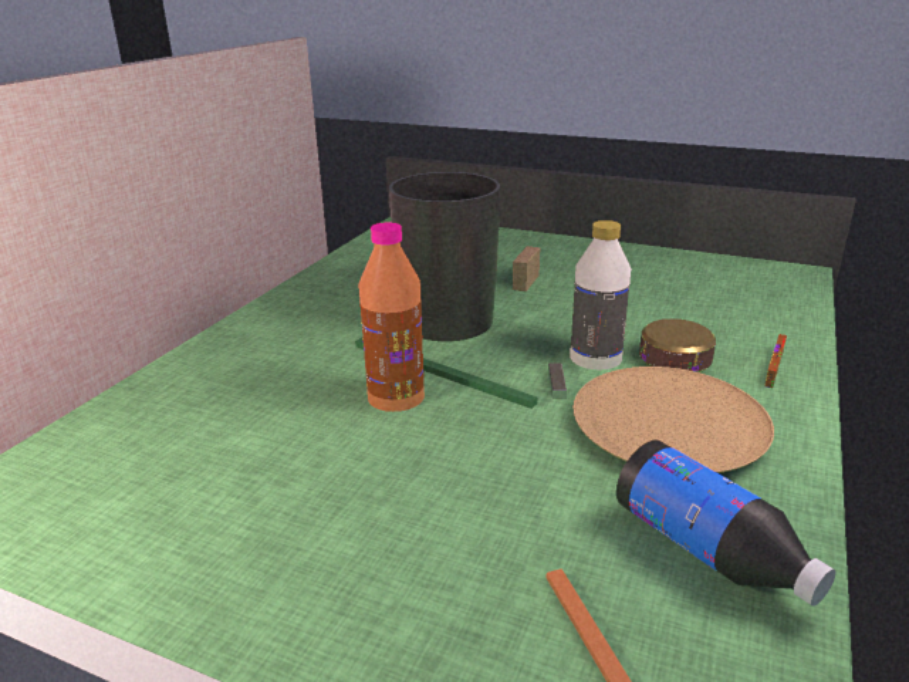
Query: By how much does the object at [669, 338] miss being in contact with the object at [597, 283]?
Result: Approx. 21 mm.
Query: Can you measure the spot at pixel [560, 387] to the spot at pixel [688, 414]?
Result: Approx. 136 mm.
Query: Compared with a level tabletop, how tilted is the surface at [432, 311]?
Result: Approx. 87 deg.
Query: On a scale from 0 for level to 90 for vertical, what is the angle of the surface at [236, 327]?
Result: Approx. 0 deg.
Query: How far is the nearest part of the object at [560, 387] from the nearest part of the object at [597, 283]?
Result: Approx. 26 mm.
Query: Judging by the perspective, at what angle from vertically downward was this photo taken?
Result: Approx. 63 deg.
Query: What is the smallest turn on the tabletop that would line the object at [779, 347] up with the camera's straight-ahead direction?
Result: Approx. 29 deg.
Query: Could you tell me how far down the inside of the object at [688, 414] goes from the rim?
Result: Approx. 11 mm.
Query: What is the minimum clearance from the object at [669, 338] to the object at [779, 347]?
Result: Approx. 61 mm.
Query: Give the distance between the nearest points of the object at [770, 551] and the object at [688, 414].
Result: Approx. 12 mm.
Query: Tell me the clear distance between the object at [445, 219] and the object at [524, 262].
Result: Approx. 74 mm.
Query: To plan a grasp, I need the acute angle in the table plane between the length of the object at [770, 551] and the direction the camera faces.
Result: Approx. 36 deg.
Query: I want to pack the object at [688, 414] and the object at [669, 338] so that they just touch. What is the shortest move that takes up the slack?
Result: Approx. 9 mm.
